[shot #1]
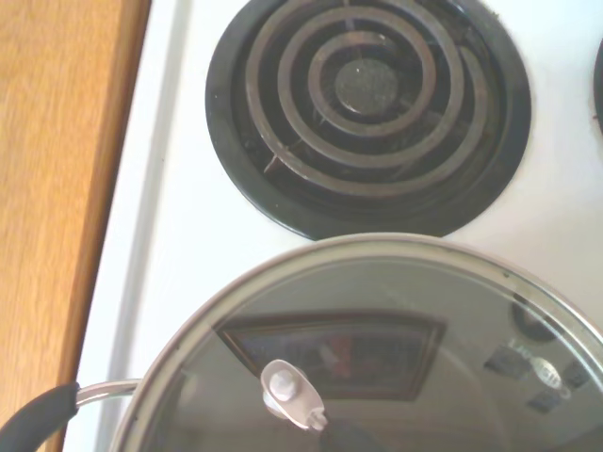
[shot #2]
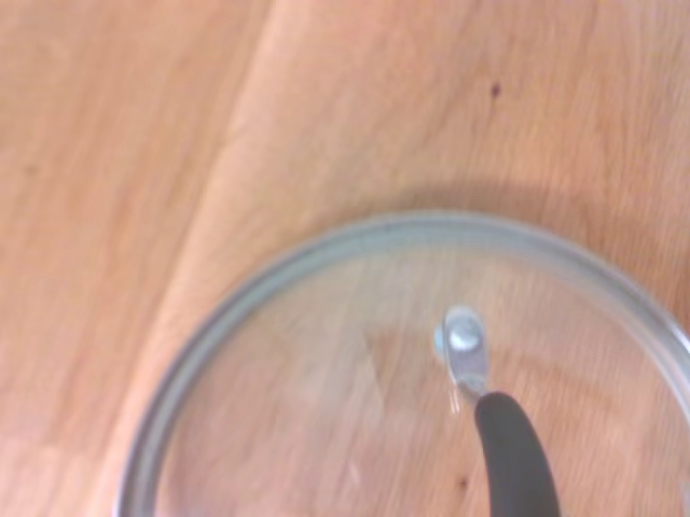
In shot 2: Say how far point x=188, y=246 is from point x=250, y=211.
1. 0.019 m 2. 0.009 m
1. 0.019 m
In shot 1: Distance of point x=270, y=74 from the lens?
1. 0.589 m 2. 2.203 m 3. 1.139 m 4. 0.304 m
4. 0.304 m
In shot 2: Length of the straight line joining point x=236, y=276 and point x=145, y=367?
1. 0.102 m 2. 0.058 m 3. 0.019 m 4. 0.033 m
4. 0.033 m
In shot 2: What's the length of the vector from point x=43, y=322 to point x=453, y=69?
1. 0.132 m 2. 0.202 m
1. 0.132 m
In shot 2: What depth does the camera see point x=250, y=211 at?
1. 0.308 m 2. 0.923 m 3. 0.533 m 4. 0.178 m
4. 0.178 m
